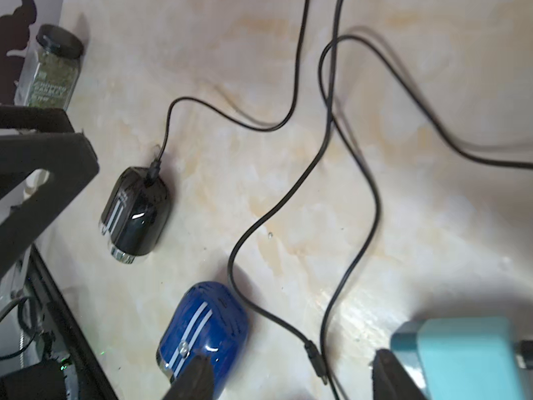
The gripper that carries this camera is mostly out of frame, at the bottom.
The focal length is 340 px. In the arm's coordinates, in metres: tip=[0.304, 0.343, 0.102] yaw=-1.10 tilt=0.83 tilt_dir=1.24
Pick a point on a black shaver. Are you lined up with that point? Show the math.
Black shaver: pixel (135, 213)
Going straight down, the gripper lands at: (404, 307)
Error right in the image ~ -0.200 m
Error up in the image ~ 0.043 m
Image right, in the arm's axes = (cos(yaw), sin(yaw)) = (cos(-1.10), sin(-1.10)) = (0.454, -0.891)
Image up, in the arm's axes = (-sin(yaw), cos(yaw)) = (0.891, 0.454)
Move = error right * image right + error up * image up = -0.200 * (0.454, -0.891) + 0.043 * (0.891, 0.454) = (-0.052, 0.198) m
Target = tip + move = (0.304, 0.343) + (-0.052, 0.198) = (0.252, 0.541) m
Length of the move = sqrt((-0.052)**2 + 0.198**2) = 0.205 m
Lined up (within 0.02 m)? 0.205 >= 0.02, so no
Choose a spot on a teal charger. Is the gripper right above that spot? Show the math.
Teal charger: pixel (475, 386)
Going straight down, the gripper lands at: (404, 307)
Error right in the image ~ 0.034 m
Error up in the image ~ -0.016 m
Image right, in the arm's axes = (cos(yaw), sin(yaw)) = (cos(-1.10), sin(-1.10)) = (0.454, -0.891)
Image up, in the arm's axes = (-sin(yaw), cos(yaw)) = (0.891, 0.454)
Move = error right * image right + error up * image up = 0.034 * (0.454, -0.891) + (-0.016) * (0.891, 0.454) = (0.001, -0.038) m
Target = tip + move = (0.304, 0.343) + (0.001, -0.038) = (0.305, 0.305) m
Length of the move = sqrt(0.001**2 + (-0.038)**2) = 0.038 m
Lined up (within 0.02 m)? 0.038 >= 0.02, so no
